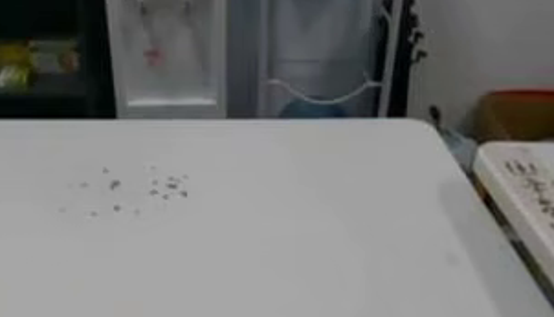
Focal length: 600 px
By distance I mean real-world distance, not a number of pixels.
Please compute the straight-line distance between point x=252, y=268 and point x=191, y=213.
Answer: 9.1 centimetres.
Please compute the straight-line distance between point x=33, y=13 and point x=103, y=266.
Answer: 157.1 centimetres.
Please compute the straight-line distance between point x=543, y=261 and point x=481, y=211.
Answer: 11.7 centimetres.
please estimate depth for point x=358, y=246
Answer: 48.2 centimetres.
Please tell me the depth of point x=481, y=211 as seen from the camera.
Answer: 53.4 centimetres.
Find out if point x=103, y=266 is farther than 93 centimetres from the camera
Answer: No.
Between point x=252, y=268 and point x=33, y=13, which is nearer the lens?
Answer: Point x=252, y=268.
